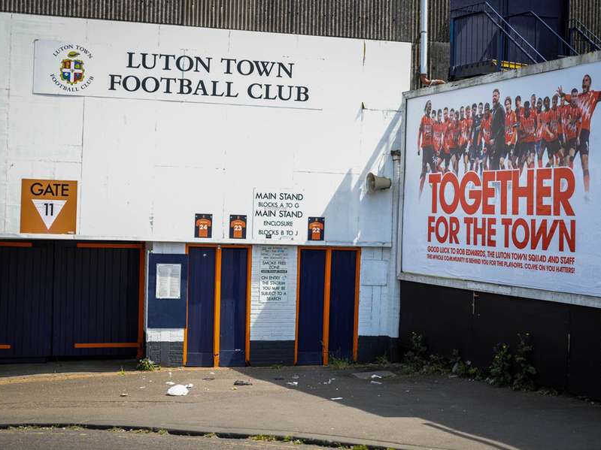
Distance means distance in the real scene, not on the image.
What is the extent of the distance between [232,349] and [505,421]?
6359 mm

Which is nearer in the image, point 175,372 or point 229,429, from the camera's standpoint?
point 229,429

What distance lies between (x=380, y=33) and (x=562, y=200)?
5589 mm

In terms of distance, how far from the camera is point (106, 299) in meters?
16.9

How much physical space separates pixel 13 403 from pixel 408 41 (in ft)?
32.9

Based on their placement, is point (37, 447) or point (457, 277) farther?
point (457, 277)

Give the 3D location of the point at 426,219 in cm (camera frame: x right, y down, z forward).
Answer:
(243, -10, 1573)

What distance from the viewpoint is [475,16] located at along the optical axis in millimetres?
17596

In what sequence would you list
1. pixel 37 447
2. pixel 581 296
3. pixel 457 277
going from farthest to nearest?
pixel 457 277 → pixel 581 296 → pixel 37 447

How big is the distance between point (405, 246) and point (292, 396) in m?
4.51

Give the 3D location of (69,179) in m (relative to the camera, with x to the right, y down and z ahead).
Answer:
(-4.28, -0.85, 15.21)

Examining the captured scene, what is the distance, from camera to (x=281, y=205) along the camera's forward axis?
15988 mm

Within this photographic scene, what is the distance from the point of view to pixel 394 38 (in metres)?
16.4

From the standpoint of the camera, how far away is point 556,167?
12969 millimetres

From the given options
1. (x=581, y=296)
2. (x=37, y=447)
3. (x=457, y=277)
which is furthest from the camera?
(x=457, y=277)

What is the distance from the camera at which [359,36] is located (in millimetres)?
16335

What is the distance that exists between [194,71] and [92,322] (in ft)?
18.2

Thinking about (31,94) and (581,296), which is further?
(31,94)

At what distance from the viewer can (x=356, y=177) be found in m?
16.3

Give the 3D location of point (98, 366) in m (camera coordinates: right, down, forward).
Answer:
(-4.00, 2.80, 16.23)

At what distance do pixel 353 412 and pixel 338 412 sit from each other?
0.71 ft

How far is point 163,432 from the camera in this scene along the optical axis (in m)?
10.5

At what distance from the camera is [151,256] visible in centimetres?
1561
